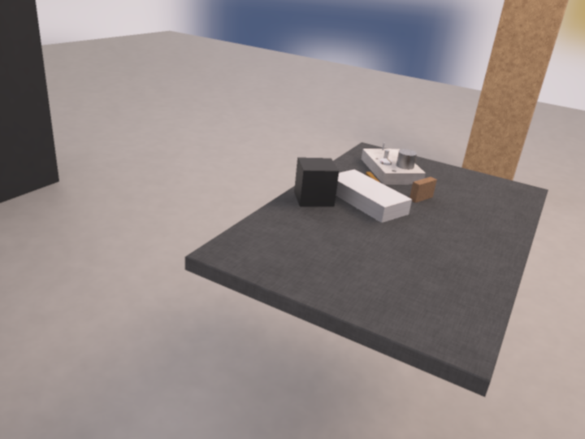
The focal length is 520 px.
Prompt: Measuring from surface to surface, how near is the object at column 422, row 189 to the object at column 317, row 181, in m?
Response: 0.181

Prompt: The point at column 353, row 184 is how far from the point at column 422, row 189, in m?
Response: 0.160

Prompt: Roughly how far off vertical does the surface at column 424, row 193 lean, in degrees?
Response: 0

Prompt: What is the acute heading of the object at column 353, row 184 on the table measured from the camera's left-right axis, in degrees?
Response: 53

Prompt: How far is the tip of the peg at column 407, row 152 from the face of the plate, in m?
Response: 0.036

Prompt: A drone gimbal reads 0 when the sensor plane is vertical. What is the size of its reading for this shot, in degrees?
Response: 27

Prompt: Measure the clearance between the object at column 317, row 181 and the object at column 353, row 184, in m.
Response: 0.007

